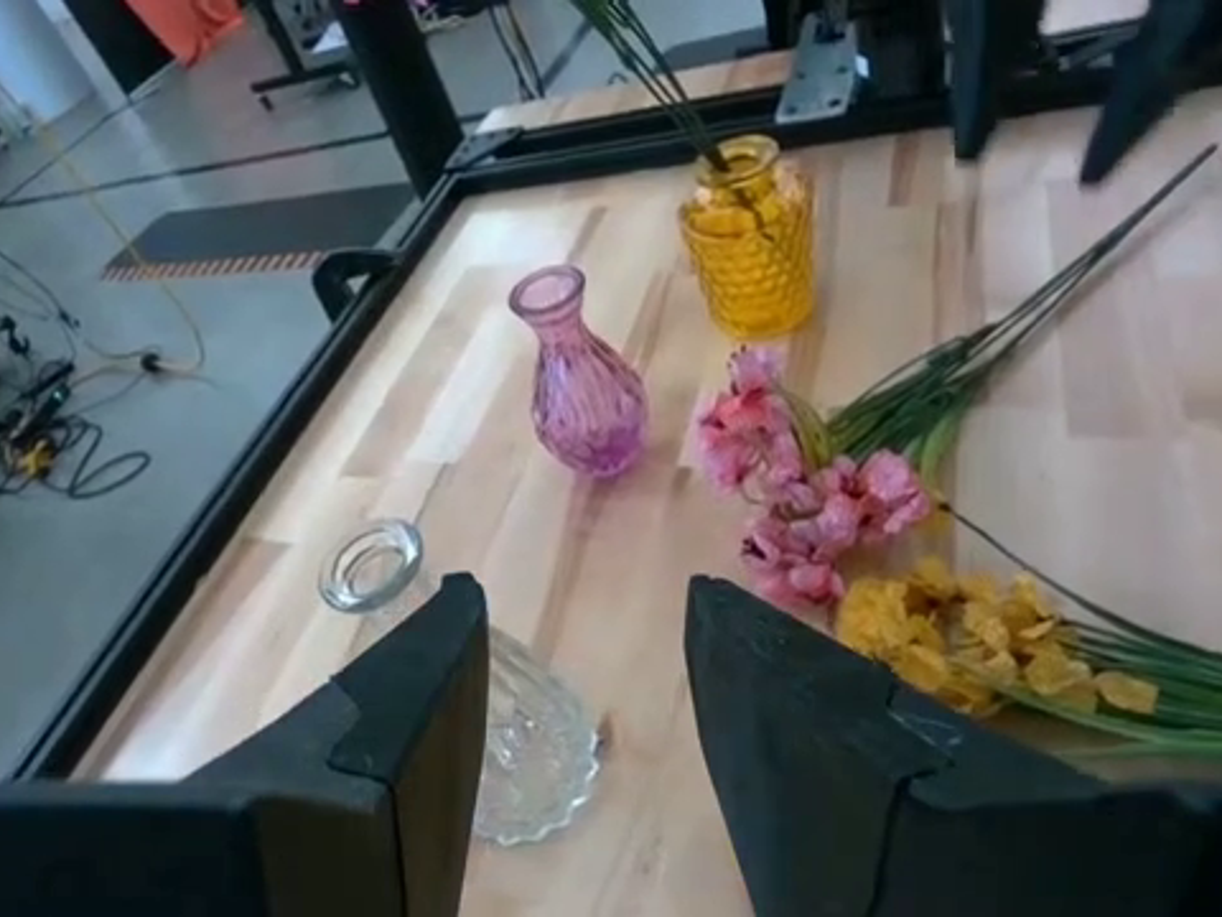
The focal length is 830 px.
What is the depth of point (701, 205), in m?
0.449
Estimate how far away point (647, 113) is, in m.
0.702
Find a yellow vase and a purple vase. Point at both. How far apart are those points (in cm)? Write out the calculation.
Yellow vase: pixel (757, 230), depth ~ 43.9 cm
Purple vase: pixel (581, 383), depth ~ 40.9 cm
Difference across the image ~ 12.8 cm
Depth difference = 43.9 - 40.9 = 3.0 cm
Distance = sqrt(difference across the image**2 + depth difference**2) = sqrt(12.8**2 + 3.0**2) = 13.1 cm
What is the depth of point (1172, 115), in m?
0.488
